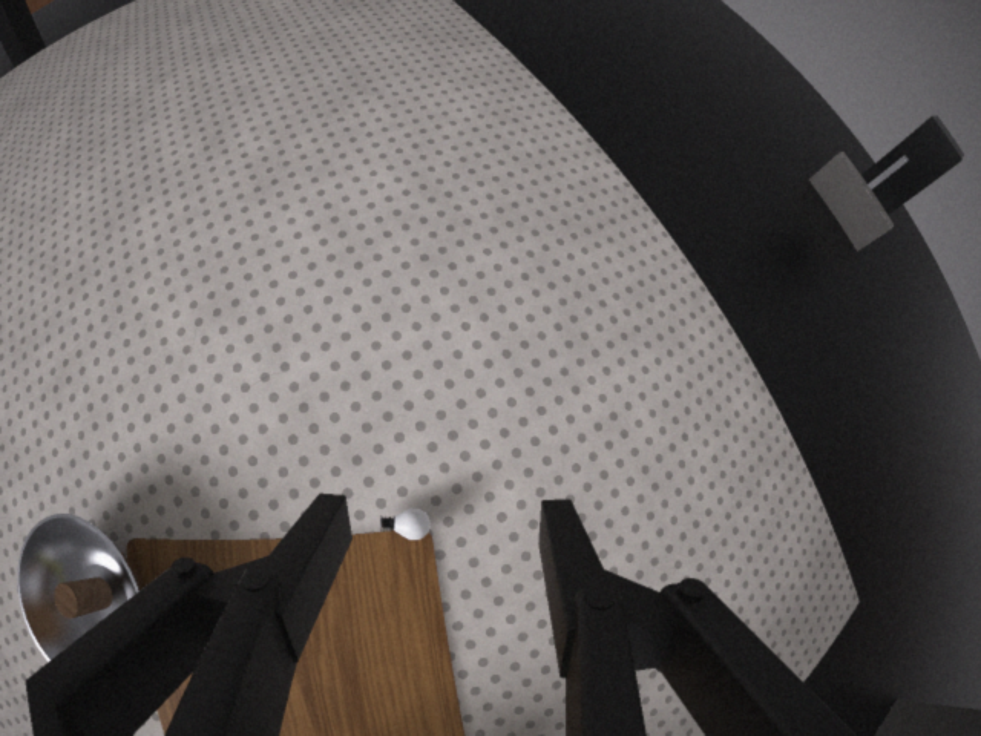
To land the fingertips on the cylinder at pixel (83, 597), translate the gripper 0.315 m to the left, 0.175 m down and 0.084 m forward.
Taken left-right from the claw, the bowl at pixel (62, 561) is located 0.379 m to the left.
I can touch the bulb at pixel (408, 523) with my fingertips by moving 0.052 m to the left, 0.139 m down and 0.204 m forward.
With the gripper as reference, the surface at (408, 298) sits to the left.
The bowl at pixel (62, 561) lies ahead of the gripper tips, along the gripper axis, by 0.112 m.
